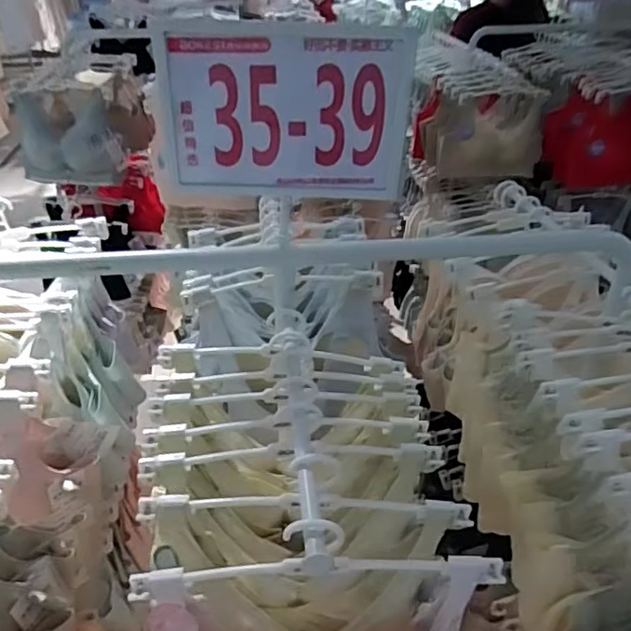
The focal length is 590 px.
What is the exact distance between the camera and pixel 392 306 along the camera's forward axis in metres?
2.167

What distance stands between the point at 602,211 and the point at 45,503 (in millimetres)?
1797

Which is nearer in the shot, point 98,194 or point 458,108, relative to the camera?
point 458,108

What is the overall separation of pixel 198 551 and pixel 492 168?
1435 millimetres

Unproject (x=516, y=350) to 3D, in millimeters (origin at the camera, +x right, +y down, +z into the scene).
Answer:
(228, 40, 666)

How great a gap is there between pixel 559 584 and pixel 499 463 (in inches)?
5.44

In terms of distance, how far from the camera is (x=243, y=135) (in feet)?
1.729

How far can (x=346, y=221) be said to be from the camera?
917 mm

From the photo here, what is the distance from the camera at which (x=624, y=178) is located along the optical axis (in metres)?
1.742

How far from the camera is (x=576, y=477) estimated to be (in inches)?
23.55

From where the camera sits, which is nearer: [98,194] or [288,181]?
[288,181]

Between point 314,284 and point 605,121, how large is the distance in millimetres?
1203

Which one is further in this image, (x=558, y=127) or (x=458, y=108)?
(x=558, y=127)

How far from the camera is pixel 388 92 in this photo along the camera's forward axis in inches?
19.87

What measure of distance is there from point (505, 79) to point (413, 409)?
1351mm

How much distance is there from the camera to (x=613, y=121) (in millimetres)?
1677

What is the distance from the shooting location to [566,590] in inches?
23.01

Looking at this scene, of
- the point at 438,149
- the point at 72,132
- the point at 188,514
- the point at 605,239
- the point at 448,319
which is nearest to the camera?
the point at 188,514

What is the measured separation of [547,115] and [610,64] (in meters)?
0.227

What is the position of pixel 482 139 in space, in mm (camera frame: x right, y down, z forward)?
(444, -469, 1559)

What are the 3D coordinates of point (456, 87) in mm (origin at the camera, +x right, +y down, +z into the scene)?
(392, -636, 1632)

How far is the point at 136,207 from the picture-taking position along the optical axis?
5.729ft

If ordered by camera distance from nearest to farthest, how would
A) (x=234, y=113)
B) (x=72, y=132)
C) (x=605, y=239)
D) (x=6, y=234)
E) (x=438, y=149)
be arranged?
(x=234, y=113)
(x=605, y=239)
(x=6, y=234)
(x=72, y=132)
(x=438, y=149)
